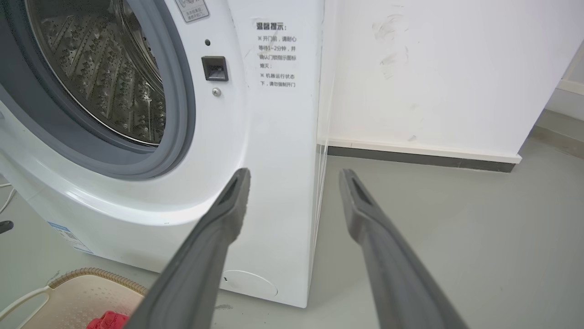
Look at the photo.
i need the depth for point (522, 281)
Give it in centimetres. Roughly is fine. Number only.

49

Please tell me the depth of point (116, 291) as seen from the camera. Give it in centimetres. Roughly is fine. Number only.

40

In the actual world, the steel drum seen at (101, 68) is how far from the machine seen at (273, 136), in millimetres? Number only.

538

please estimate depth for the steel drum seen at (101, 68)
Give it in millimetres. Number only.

499

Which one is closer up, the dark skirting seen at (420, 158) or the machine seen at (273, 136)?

machine

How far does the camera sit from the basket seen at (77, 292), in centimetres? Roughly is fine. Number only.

40

